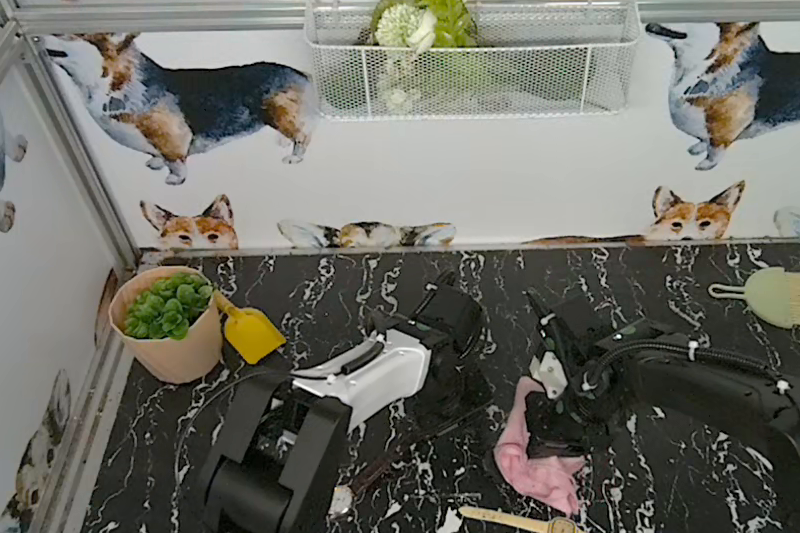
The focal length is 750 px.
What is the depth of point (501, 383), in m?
1.073
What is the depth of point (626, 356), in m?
0.704
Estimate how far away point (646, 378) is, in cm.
69.6
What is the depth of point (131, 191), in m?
1.191
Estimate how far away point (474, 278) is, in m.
1.205
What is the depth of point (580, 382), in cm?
74.8
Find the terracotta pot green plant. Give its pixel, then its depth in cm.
(170, 319), 96.6 cm
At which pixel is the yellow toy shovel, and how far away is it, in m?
(254, 338), 1.118 m
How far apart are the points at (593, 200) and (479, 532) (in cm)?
57.9
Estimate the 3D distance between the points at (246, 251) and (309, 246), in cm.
10.7
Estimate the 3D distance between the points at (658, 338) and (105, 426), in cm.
77.9
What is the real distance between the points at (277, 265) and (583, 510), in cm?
62.9
